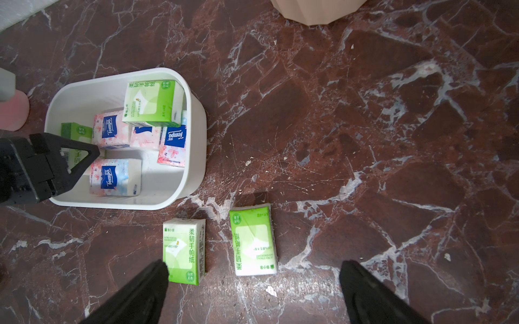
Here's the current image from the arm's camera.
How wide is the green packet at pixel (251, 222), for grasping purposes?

Maybe 2.0 in.

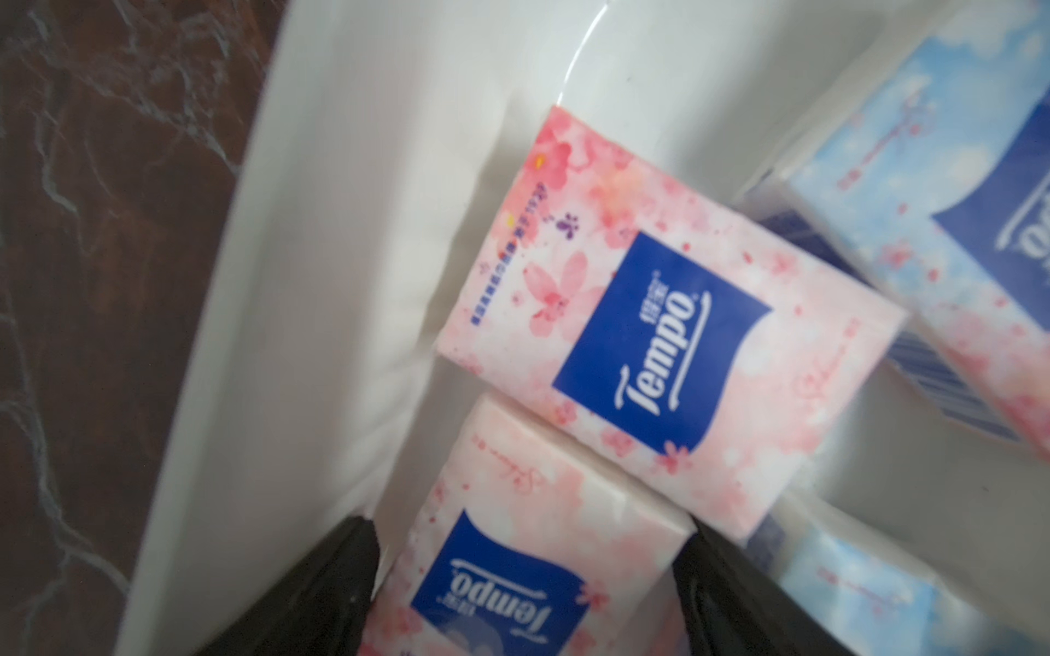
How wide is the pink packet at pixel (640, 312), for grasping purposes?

Maybe 2.0 in.

